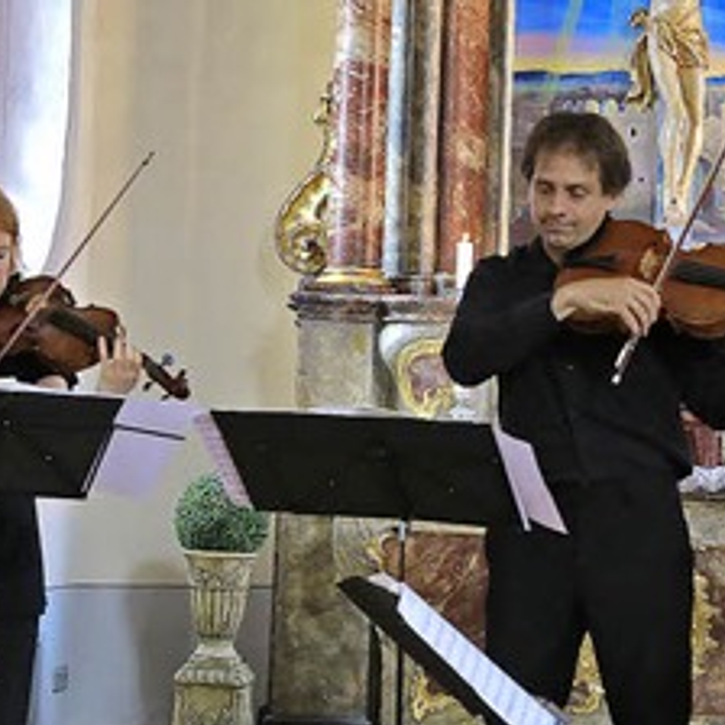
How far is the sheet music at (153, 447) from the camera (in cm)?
381.2
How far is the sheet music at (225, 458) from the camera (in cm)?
375.0
